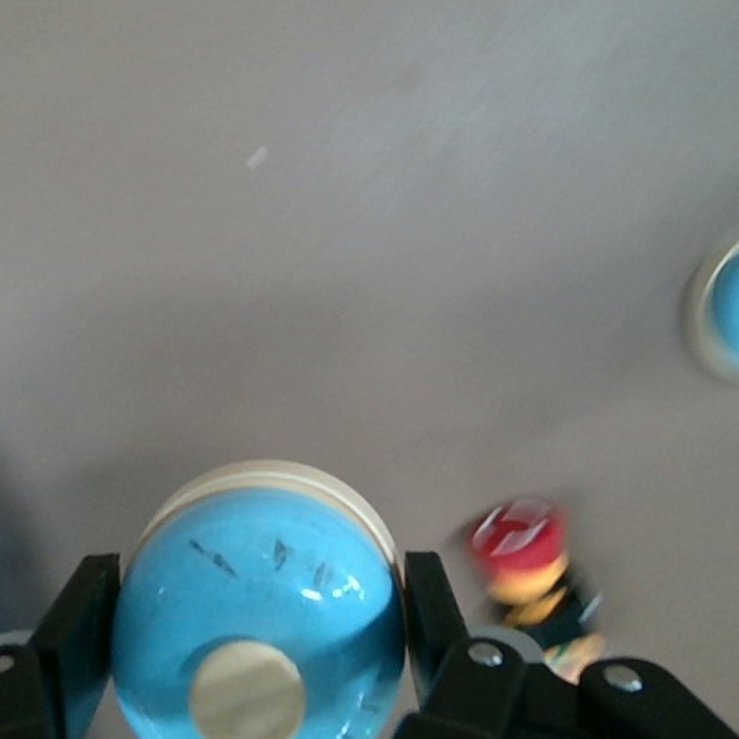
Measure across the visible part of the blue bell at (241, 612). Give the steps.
Real span ≈ 5.4 cm
Opposite edges: (117, 612), (403, 612)
Apparent span = 403 − 117 = 286 px
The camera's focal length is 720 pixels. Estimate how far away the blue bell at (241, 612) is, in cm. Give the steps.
Depth = focal length × real span ÷ apparent span = 720 × 5.4 ÷ 286 = 13.6 cm
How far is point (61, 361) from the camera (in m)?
0.303
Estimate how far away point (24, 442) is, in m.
0.307
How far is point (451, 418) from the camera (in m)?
0.309
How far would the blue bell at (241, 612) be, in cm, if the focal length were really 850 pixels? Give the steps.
Depth = focal length × real span ÷ apparent span = 850 × 5.4 ÷ 286 = 16.0 cm
